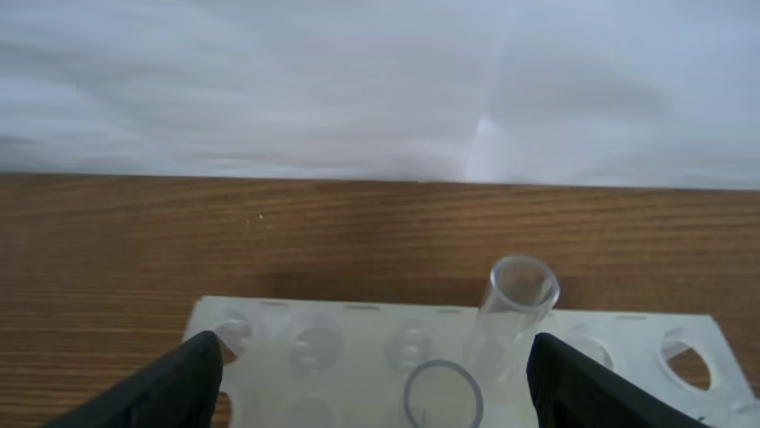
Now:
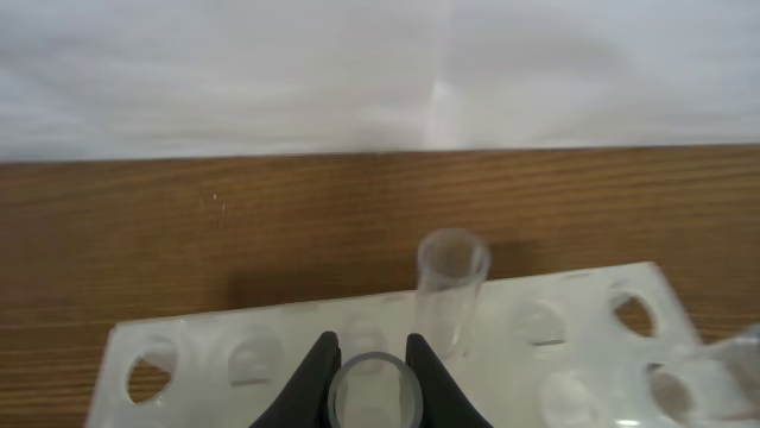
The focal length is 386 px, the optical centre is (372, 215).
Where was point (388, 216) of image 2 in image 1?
[427, 245]
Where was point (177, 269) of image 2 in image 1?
[222, 283]
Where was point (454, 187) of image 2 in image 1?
[492, 220]
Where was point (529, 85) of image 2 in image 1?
[571, 124]
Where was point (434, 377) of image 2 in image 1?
on the gripper
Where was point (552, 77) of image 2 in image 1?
[595, 119]
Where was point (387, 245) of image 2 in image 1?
[425, 273]
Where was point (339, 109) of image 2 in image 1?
[384, 140]
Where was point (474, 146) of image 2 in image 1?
[512, 181]
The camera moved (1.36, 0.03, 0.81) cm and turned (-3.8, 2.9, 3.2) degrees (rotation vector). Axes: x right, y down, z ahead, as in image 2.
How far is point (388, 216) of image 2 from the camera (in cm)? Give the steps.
Same point in image 1: (427, 245)
Lens distortion: small
Without the rotation = (427, 245) rotated by (3.8, -2.9, -3.2) degrees = (408, 217)
Parallax in x = 408 - 388 = 20 px
Pixels from centre = 408 - 372 = 36 px
Depth = (focal length * move right - pixels from centre * move ahead) / parallax = (386 * 1.36 - 36 * 0.81) / 20 = (524.96 - 29.16) / 20 = 495.8 / 20 = 24.8 cm
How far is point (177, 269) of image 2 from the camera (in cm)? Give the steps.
Same point in image 1: (222, 283)
Lens distortion: small
Without the rotation = (222, 283) rotated by (3.8, -2.9, -3.2) degrees = (204, 267)
Parallax in x = 204 - 177 = 27 px
Pixels from centre = 204 - 372 = -168 px
Depth = (focal length * move right - pixels from centre * move ahead) / parallax = (386 * 1.36 - (-168) * 0.81) / 27 = (524.96 - (-136.08)) / 27 = 661.04 / 27 = 24.5 cm
